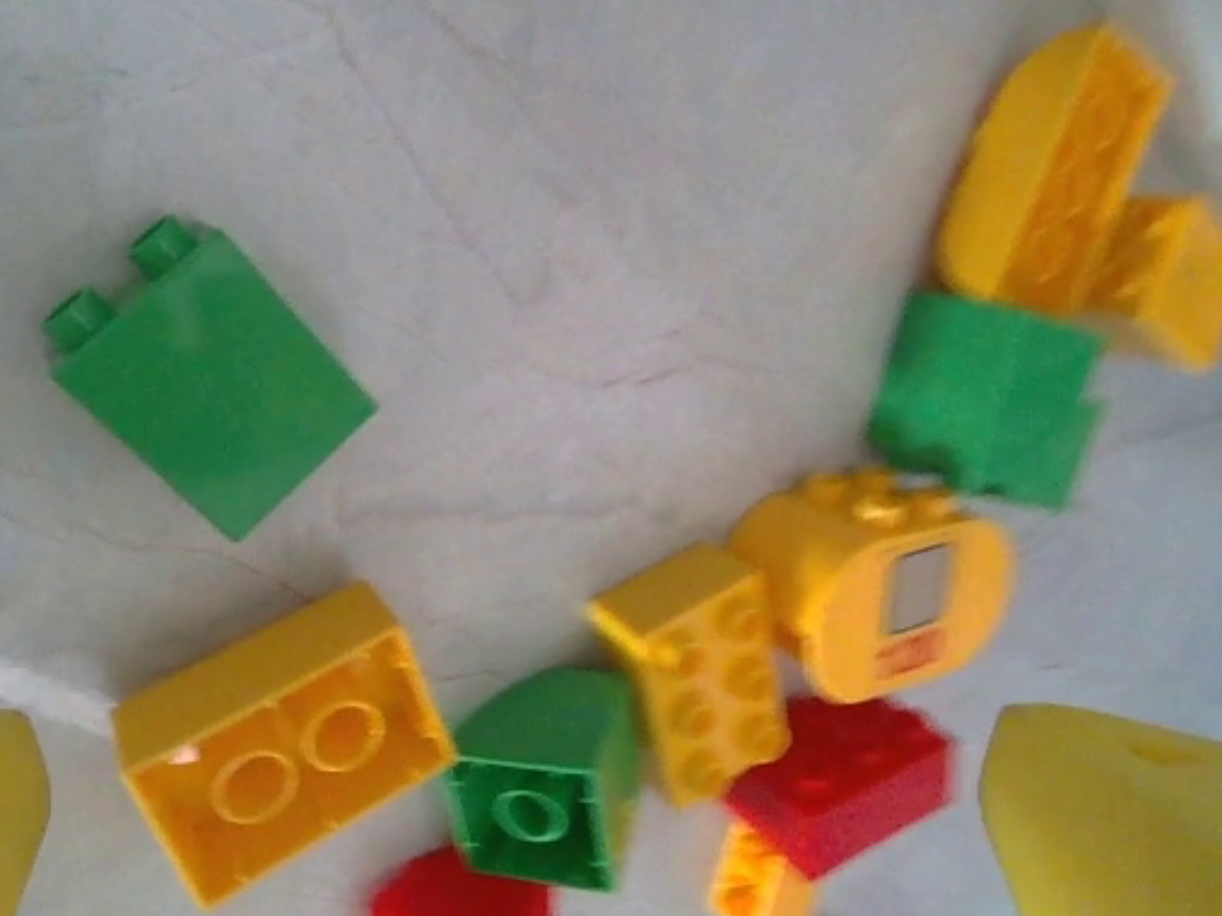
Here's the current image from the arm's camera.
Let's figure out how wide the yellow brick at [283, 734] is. 4.7 centimeters
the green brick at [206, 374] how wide 3.9 centimeters
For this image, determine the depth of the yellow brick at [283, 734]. 15.4 centimeters
